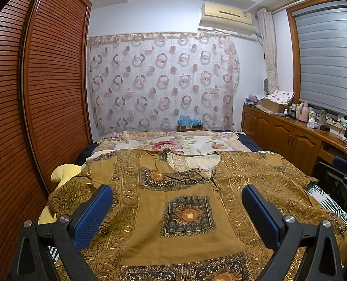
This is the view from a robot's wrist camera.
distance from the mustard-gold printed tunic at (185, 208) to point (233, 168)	22.1 cm.
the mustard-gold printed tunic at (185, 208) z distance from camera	26.9 cm.
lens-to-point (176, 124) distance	224.6 cm.
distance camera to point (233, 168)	42.1 cm.
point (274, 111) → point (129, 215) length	192.6 cm.
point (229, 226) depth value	22.2 cm.
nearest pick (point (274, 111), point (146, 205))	Point (146, 205).
